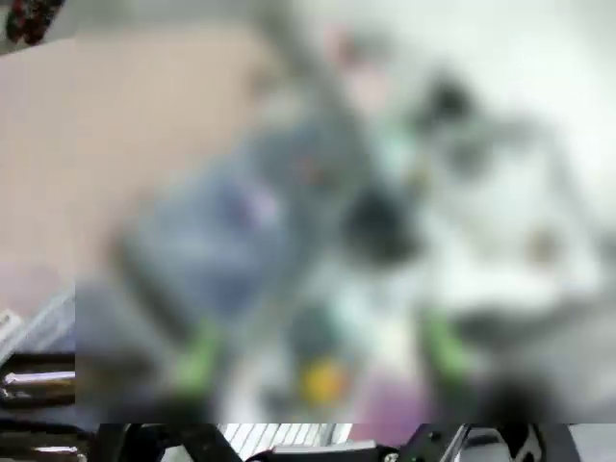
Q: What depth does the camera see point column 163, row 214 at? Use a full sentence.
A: The depth of point column 163, row 214 is 45.7 cm.
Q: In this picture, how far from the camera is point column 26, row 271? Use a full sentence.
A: Point column 26, row 271 sits 28.6 cm from the camera.
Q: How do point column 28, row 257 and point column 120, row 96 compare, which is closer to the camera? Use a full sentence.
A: Comparing how far point column 28, row 257 and point column 120, row 96 are from the camera, the nearer is point column 28, row 257.
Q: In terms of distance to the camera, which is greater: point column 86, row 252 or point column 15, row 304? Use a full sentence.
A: Out of point column 86, row 252 and point column 15, row 304, the one further from the camera is point column 86, row 252.
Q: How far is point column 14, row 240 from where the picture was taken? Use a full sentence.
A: From the lens, point column 14, row 240 is about 28.3 cm away.
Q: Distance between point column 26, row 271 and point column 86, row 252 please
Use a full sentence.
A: The actual distance between point column 26, row 271 and point column 86, row 252 is close to 8.2 cm.
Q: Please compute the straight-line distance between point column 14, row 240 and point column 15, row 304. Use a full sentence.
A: distance from point column 14, row 240 to point column 15, row 304 is roughly 7.1 cm
